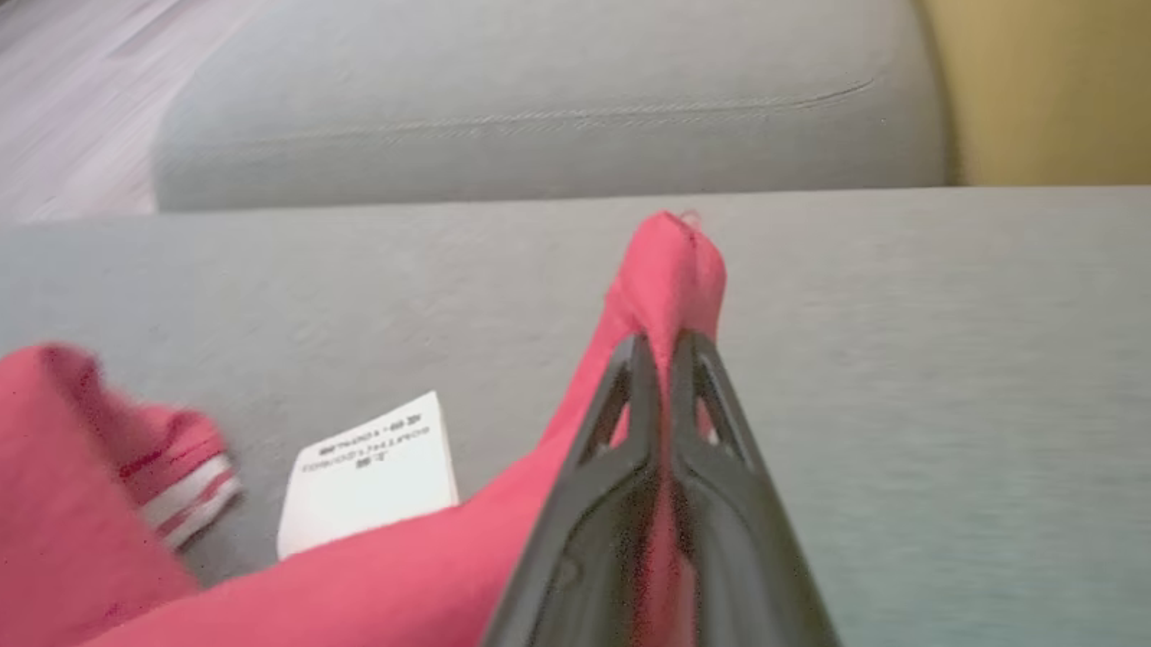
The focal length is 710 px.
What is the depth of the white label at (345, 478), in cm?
19.8
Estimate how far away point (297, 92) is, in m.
0.473
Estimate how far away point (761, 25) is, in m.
0.437
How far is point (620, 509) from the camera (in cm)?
7.3
